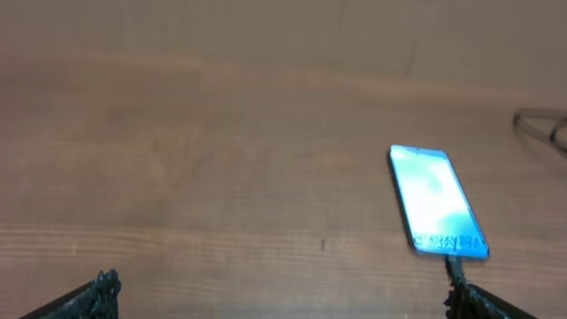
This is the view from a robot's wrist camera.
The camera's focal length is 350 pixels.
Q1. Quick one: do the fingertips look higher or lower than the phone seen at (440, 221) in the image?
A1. lower

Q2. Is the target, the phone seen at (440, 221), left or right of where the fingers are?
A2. right

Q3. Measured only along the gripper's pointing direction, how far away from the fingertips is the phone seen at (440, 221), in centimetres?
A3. 22.5

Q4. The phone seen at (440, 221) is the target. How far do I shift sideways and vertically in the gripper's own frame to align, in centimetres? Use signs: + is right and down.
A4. [15.5, 12.5]

